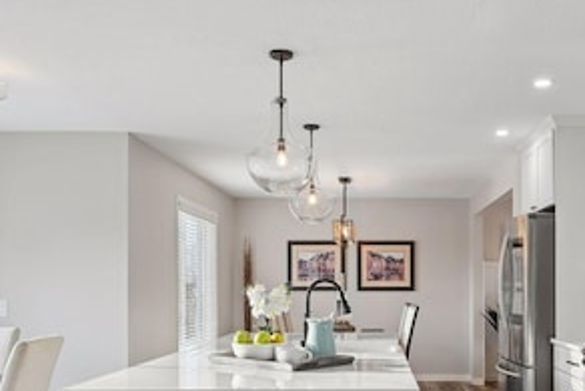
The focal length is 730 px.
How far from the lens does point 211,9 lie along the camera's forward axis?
3167 millimetres

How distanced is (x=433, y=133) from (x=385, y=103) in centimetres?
98

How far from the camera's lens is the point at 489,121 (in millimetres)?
5023

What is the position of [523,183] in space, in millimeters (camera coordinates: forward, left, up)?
(5737, -1872, 101)

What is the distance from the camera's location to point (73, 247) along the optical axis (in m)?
5.58

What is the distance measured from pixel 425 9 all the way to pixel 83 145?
3366mm

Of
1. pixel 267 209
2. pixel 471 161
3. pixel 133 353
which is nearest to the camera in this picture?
pixel 133 353

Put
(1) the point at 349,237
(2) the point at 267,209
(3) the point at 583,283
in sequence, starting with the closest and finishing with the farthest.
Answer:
1. (3) the point at 583,283
2. (1) the point at 349,237
3. (2) the point at 267,209

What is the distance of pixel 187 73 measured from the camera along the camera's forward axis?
408cm

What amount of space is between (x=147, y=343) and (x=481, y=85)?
11.0 feet

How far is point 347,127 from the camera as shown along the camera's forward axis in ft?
17.3

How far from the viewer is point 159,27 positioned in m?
3.41

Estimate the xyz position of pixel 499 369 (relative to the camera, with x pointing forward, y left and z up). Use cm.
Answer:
(540, -161, -135)

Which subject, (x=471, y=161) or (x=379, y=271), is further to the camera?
(x=379, y=271)

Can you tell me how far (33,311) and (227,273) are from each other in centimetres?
347

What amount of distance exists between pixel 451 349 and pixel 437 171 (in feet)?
9.74

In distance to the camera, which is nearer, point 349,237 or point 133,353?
point 133,353

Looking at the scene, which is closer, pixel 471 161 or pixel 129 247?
pixel 129 247

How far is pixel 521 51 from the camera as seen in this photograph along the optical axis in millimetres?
3530

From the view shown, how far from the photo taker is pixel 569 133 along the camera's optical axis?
15.8ft

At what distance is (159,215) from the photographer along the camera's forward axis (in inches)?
250

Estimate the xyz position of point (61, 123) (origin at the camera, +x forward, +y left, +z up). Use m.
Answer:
(5.39, 1.58, 0.48)

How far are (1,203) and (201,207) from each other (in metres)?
2.33
